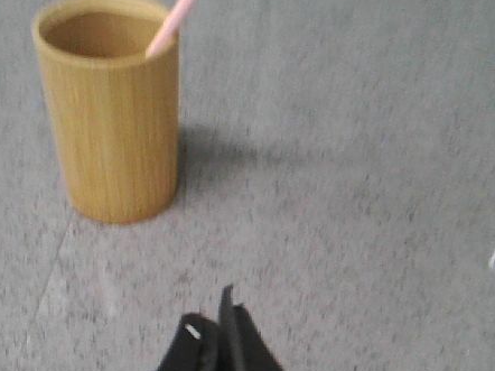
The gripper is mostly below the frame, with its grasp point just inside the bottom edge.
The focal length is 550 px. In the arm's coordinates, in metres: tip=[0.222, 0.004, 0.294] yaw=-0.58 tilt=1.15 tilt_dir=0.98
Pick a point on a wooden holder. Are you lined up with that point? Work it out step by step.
Wooden holder: pixel (111, 96)
Where the gripper would land, going straight down: below the image
Offset right in the image ≈ -0.054 m
Offset up in the image ≈ 0.192 m
Image right, in the arm's axes = (cos(yaw), sin(yaw)) = (cos(-0.58), sin(-0.58)) = (0.836, -0.548)
Image up, in the arm's axes = (-sin(yaw), cos(yaw)) = (0.548, 0.836)
Move = offset right × image right + offset up × image up = -0.054 × (0.836, -0.548) + 0.192 × (0.548, 0.836) = (0.060, 0.190) m
Target = tip + move = (0.222, 0.004) + (0.060, 0.190) = (0.282, 0.194) m
Length of the move = √(0.060² + 0.190²) = 0.199 m
Lined up (within 0.02 m)? 0.199 ≥ 0.02, so no
